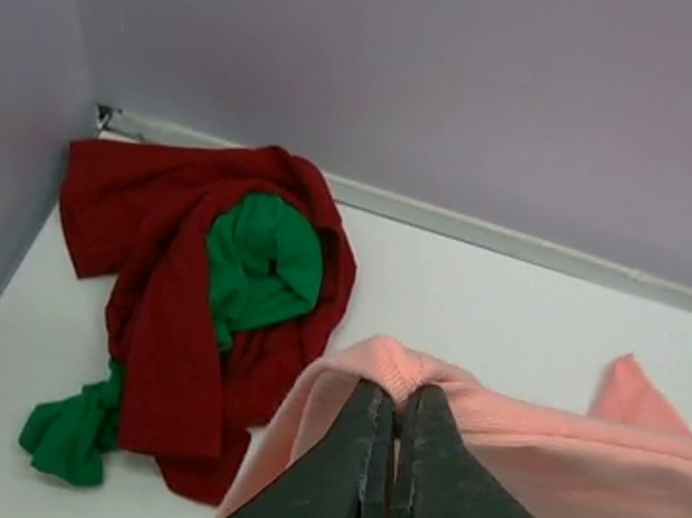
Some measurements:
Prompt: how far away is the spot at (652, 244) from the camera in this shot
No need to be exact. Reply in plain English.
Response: It's roughly 791 mm from the lens.

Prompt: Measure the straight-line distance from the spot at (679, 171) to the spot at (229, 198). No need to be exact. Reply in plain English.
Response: It comes to 423 mm.

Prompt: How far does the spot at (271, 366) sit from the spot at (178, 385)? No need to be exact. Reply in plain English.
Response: About 82 mm.

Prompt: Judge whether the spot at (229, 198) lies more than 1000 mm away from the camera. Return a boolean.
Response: False

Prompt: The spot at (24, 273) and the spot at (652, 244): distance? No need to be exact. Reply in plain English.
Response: Best guess: 623 mm.

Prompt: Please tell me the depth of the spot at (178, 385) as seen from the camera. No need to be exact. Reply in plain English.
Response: Estimated at 612 mm.

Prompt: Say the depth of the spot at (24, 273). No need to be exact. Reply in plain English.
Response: 714 mm.

